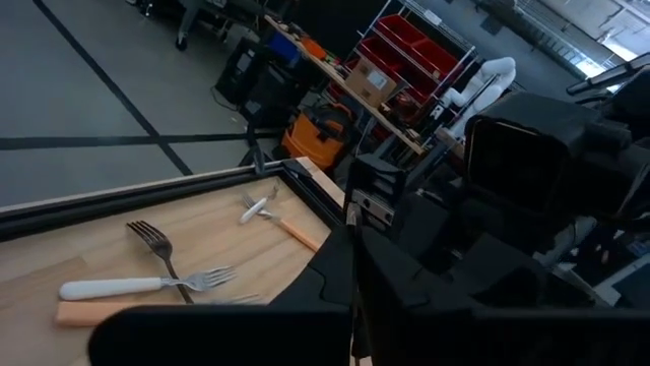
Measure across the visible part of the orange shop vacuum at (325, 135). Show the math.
Actual size ≈ 51.6 cm
Endpoints: (290, 126), (349, 141)
Size in pixels = √((349 − 290)² + (141 − 126)²) = 61 px
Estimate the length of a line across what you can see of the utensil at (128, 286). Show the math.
Actual size ≈ 18.2 cm
Endpoints: (59, 293), (234, 277)
Size in pixels = √((234 − 59)² + (293 − 277)²) = 176 px
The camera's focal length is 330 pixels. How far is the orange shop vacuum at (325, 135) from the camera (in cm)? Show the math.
Distance from the camera = focal length × actual size ÷ size in pixels = 330 × 51.6 ÷ 61 = 279.1 cm
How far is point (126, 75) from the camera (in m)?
2.312
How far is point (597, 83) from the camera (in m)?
3.533
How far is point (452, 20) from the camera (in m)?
4.189
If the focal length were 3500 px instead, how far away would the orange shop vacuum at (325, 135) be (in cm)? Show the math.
Distance from the camera = focal length × actual size ÷ size in pixels = 3500 × 51.6 ÷ 61 = 2960.7 cm
